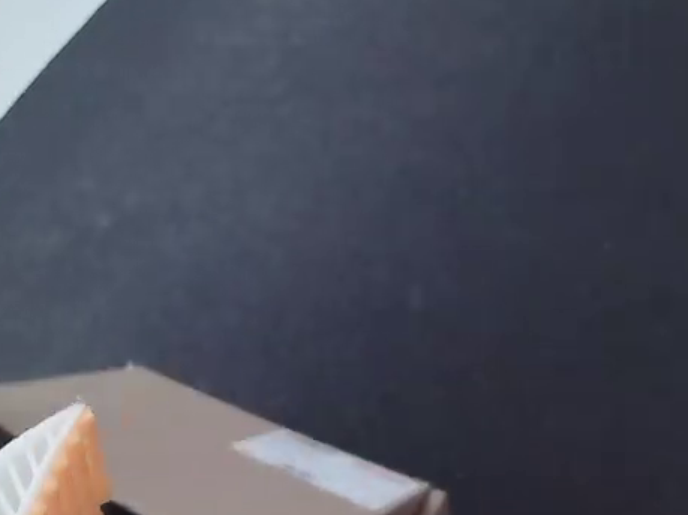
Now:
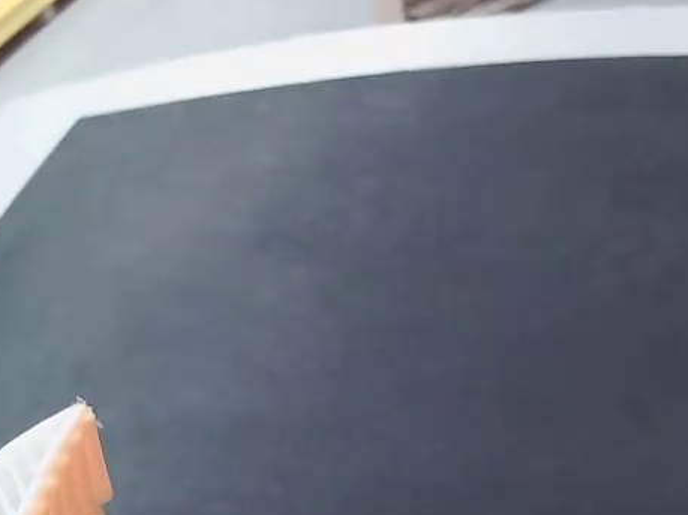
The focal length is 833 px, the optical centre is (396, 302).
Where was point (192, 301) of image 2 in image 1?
[386, 42]
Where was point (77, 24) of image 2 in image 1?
out of view
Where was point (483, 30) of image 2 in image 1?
out of view
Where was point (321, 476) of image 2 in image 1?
[513, 244]
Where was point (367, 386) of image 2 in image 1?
[568, 161]
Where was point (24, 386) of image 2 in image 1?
[186, 105]
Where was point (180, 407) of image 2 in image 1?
[366, 147]
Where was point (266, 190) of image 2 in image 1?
out of view
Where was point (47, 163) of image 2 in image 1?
out of view
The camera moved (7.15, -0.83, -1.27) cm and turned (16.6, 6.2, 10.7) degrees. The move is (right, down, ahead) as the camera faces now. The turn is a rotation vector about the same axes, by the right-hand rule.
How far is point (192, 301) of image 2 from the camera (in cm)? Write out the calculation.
Match in image 1: (386, 42)
Lens distortion: too large to triangulate
Depth ≈ 68.6 cm
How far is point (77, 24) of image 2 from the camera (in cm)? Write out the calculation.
Match in image 1: out of view, so can't triangulate
Depth ≈ 429.3 cm
